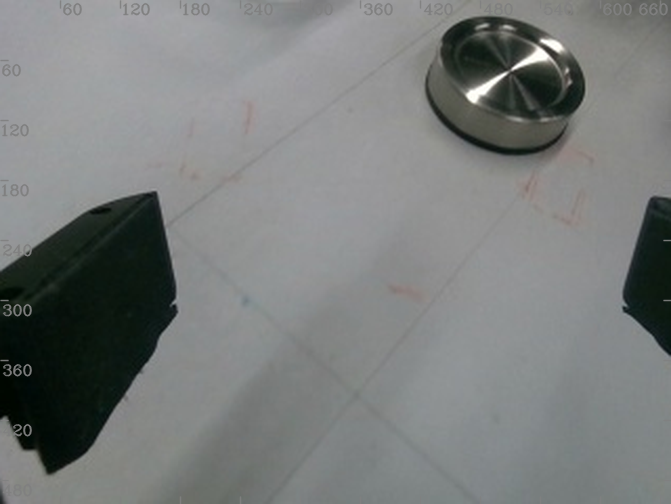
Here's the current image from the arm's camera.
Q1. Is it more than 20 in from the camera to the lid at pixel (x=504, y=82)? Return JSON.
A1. {"answer": false}

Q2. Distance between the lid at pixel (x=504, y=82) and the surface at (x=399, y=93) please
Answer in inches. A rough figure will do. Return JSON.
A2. {"answer_in": 2}

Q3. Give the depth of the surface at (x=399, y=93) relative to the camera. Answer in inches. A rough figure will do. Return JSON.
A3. {"answer_in": 9}

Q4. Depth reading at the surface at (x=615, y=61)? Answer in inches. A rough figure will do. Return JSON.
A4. {"answer_in": 10}

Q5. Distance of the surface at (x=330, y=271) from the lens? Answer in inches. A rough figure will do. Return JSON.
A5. {"answer_in": 7}

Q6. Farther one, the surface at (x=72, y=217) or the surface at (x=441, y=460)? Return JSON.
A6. {"answer": "surface at (x=72, y=217)"}

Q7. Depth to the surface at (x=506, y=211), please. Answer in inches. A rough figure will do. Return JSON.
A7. {"answer_in": 7}

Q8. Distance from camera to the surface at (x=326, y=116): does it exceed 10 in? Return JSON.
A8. {"answer": false}

